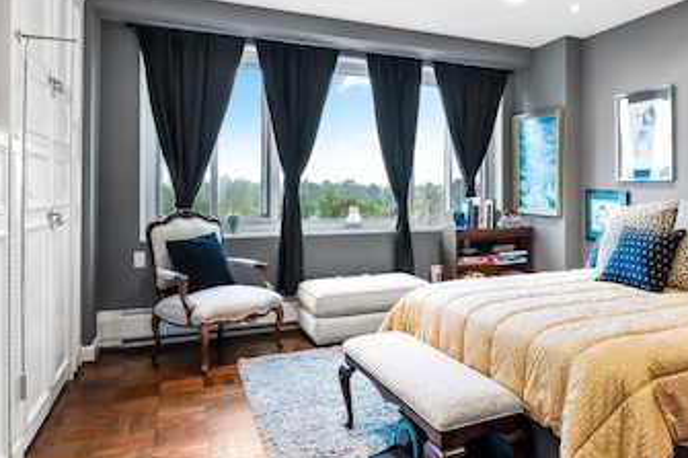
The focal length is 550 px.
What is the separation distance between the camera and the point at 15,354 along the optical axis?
2.65 metres

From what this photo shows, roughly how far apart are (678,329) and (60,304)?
3.27m

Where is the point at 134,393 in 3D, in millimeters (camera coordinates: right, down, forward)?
(-1170, 944, 3610)

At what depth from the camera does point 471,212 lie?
5099mm

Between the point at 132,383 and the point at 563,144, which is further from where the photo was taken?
the point at 563,144

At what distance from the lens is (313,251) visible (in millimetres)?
5022

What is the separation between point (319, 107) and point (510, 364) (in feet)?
10.7

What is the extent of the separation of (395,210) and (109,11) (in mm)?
2719

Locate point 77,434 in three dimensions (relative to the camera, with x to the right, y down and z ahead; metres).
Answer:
(-1.24, 0.98, 3.05)

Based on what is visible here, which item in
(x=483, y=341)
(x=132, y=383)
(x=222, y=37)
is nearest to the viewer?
(x=483, y=341)

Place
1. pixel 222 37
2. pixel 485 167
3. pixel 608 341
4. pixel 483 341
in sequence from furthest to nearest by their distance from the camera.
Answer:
pixel 485 167, pixel 222 37, pixel 483 341, pixel 608 341

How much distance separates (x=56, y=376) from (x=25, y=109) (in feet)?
5.11

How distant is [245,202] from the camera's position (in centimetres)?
494

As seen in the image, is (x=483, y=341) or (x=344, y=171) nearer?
(x=483, y=341)

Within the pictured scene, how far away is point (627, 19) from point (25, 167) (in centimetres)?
411

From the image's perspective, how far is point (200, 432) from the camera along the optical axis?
3.00m

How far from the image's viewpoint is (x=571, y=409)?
1.71m

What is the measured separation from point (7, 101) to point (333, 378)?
2212 mm

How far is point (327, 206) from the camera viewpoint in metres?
5.12

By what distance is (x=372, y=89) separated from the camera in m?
4.99

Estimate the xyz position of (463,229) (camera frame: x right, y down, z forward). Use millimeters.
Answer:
(1123, -6, 5002)

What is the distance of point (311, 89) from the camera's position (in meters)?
4.79

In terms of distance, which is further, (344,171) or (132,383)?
(344,171)
